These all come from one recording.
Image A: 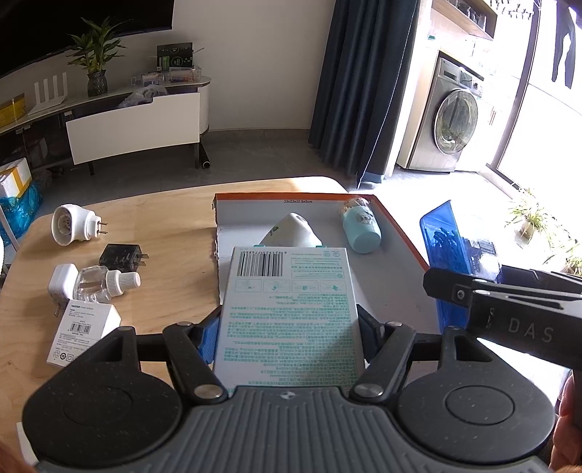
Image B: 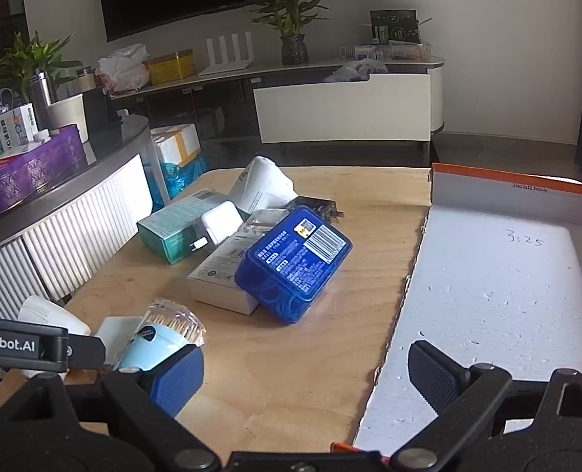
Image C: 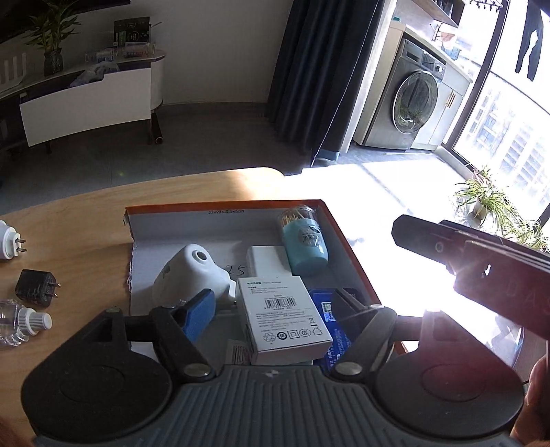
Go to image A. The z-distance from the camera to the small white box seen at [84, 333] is 18 cm.
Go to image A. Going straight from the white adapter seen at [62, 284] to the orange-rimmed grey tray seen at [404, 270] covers 37 cm.
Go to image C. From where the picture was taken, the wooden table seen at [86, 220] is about 26 cm away.
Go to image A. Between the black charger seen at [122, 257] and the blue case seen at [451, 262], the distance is 31 cm.
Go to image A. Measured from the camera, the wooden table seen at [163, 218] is 35 cm away.
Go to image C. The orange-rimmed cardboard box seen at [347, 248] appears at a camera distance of 26 cm.
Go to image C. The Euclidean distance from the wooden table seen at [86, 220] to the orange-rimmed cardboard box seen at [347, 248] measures 32 cm.
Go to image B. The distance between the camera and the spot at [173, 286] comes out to 32 cm.
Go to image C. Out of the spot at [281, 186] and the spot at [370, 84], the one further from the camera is the spot at [370, 84].
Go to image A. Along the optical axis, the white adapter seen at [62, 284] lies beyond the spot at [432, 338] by 11 cm.
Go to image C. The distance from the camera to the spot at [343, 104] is 101 cm.
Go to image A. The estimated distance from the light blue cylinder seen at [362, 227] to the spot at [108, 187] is 121 cm.
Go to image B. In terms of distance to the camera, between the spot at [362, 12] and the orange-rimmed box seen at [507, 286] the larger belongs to the spot at [362, 12].
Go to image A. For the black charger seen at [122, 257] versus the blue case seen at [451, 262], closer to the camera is the blue case.
